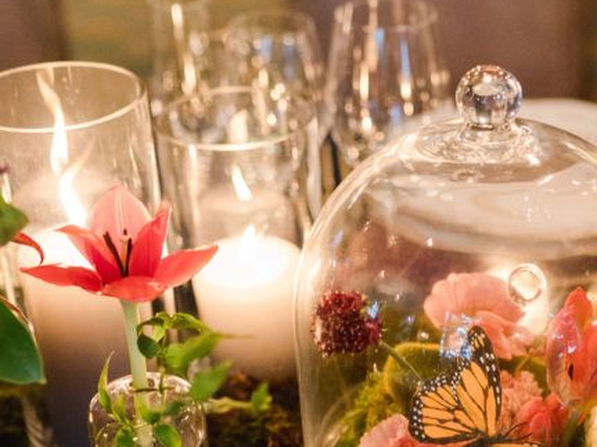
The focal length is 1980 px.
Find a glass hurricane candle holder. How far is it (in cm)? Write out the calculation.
Pixel: (241, 215)
Endpoints: (227, 90), (261, 377)
Span in pixels = sqrt((261 - 227)**2 + (377 - 90)**2) = 289 px
Physical span ~ 18.0 cm
Depth = focal length * physical span / span in pixels = 1980 * 18.0 / 289 = 123.3 cm
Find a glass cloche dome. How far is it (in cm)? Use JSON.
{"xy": [486, 379], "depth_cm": 100.2}
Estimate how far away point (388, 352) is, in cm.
106.6
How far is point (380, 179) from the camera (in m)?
1.085
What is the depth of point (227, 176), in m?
1.216
